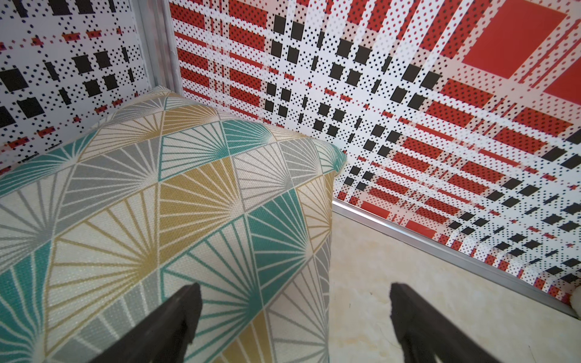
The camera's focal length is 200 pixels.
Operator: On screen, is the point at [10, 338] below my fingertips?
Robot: yes
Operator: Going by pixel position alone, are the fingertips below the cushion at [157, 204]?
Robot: yes
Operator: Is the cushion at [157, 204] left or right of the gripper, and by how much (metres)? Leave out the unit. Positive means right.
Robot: -0.116
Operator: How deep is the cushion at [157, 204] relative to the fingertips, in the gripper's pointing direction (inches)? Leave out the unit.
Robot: 3.3
